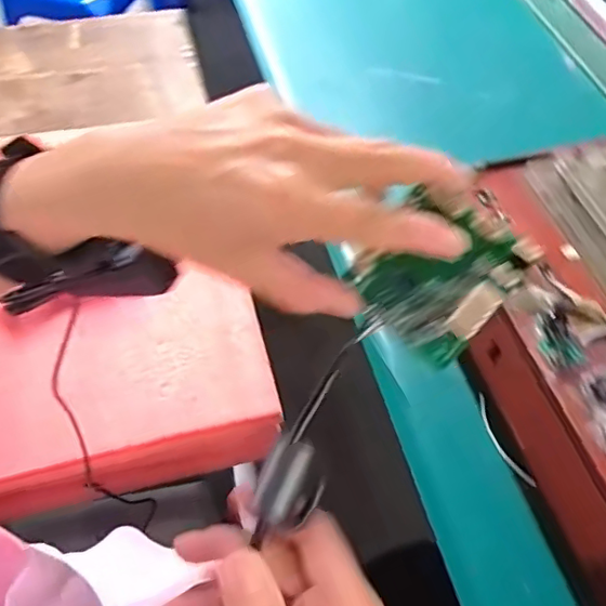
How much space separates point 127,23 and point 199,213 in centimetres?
108.9

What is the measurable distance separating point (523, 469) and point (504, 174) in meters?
0.194

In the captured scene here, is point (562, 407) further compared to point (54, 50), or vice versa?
point (54, 50)

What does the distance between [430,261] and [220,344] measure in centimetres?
40.6

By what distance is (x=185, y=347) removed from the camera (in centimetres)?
61.4

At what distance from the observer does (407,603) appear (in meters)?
0.688

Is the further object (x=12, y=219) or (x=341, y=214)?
(x=12, y=219)

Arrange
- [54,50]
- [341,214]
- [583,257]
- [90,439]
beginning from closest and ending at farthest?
[341,214] → [583,257] → [90,439] → [54,50]

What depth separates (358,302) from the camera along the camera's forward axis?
25.4 centimetres

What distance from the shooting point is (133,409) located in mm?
570

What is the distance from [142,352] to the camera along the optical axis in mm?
603

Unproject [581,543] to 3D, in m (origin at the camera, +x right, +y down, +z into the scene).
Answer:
(0.163, 0.141, 0.356)

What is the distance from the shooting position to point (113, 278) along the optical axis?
304 mm

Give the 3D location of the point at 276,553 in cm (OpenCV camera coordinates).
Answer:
(-1.0, 9.8, 23.8)

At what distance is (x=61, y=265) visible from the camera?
11.09 inches

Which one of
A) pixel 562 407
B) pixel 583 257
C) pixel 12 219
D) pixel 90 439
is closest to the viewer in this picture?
pixel 12 219

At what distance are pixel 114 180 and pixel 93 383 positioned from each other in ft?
1.276

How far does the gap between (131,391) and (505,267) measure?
0.438 meters

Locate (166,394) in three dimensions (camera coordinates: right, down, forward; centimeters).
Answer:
(-13.1, 8.8, 58.3)

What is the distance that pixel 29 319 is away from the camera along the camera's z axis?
2.019 ft

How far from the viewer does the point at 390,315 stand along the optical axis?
0.247 meters

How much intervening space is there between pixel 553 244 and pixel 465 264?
0.566 ft

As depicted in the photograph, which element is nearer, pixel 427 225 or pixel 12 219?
pixel 427 225
